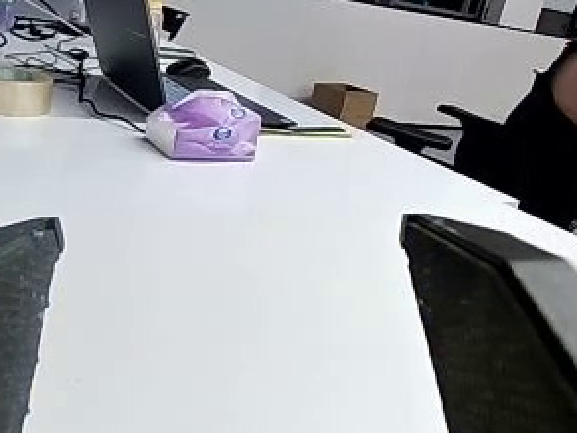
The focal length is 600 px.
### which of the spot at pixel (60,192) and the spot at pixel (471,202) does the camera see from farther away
spot at pixel (471,202)

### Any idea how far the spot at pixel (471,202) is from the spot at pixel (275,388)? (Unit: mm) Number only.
519

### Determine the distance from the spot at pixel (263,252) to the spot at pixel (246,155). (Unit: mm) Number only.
261

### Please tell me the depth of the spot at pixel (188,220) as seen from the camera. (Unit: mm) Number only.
538

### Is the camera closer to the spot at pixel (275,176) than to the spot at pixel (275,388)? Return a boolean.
False

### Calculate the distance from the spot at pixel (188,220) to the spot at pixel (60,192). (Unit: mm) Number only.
123

